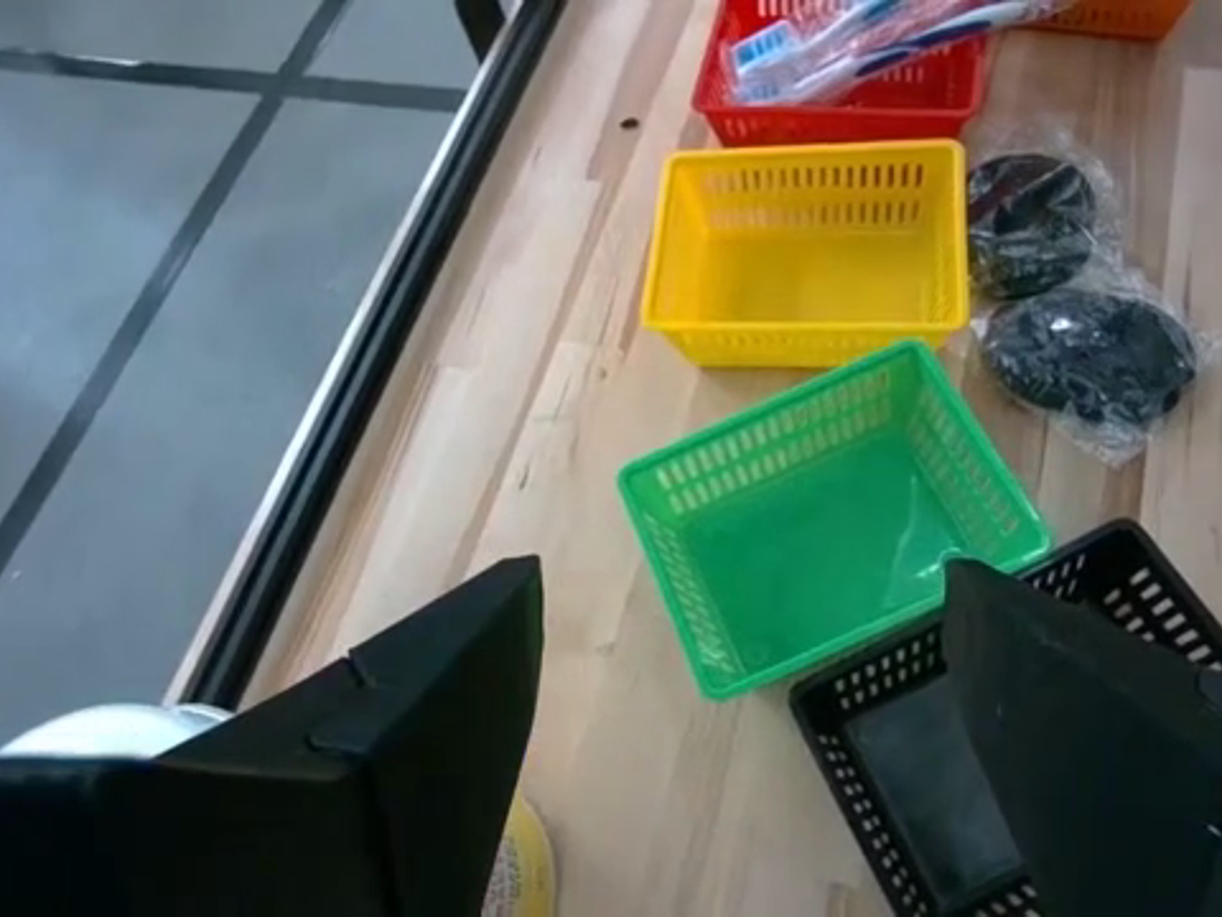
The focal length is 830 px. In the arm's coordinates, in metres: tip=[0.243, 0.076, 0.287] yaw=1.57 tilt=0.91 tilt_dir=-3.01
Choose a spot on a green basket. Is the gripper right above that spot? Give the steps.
Green basket: pixel (808, 508)
Going straight down, the gripper lands at: (815, 857)
Gap right in the image ≈ 0.012 m
Gap up in the image ≈ 0.154 m
Image right, in the arm's axes = (cos(yaw), sin(yaw)) = (cos(1.57), sin(1.57)) = (0.001, 1.000)
Image up, in the arm's axes = (-sin(yaw), cos(yaw)) = (-1.000, 0.001)
Move = gap right × image right + gap up × image up = 0.012 × (0.001, 1.000) + 0.154 × (-1.000, 0.001) = (-0.154, 0.012) m
Goal = tip + move = (0.243, 0.076) + (-0.154, 0.012) = (0.089, 0.088) m
Distance to move = √((-0.154)² + 0.012²) = 0.154 m
Lined up (within 0.02 m)? 0.154 ≥ 0.02, so no
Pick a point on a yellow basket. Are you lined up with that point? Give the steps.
Yellow basket: pixel (808, 268)
Going straight down, the gripper lands at: (815, 857)
Gap right in the image ≈ 0.025 m
Gap up in the image ≈ 0.294 m
Image right, in the arm's axes = (cos(yaw), sin(yaw)) = (cos(1.57), sin(1.57)) = (0.001, 1.000)
Image up, in the arm's axes = (-sin(yaw), cos(yaw)) = (-1.000, 0.001)
Move = gap right × image right + gap up × image up = 0.025 × (0.001, 1.000) + 0.294 × (-1.000, 0.001) = (-0.294, 0.025) m
Goal = tip + move = (0.243, 0.076) + (-0.294, 0.025) = (-0.051, 0.101) m
Distance to move = √((-0.294)² + 0.025²) = 0.295 m
Lined up (within 0.02 m)? 0.295 ≥ 0.02, so no
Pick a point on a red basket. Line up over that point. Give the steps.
Red basket: pixel (882, 113)
Going straight down, the gripper lands at: (815, 857)
Gap right in the image ≈ 0.070 m
Gap up in the image ≈ 0.340 m
Image right, in the arm's axes = (cos(yaw), sin(yaw)) = (cos(1.57), sin(1.57)) = (0.001, 1.000)
Image up, in the arm's axes = (-sin(yaw), cos(yaw)) = (-1.000, 0.001)
Move = gap right × image right + gap up × image up = 0.070 × (0.001, 1.000) + 0.340 × (-1.000, 0.001) = (-0.340, 0.070) m
Goal = tip + move = (0.243, 0.076) + (-0.340, 0.070) = (-0.097, 0.146) m
Distance to move = √((-0.340)² + 0.070²) = 0.347 m
Already lined up (within 0.02 m)? 0.347 ≥ 0.02, so no
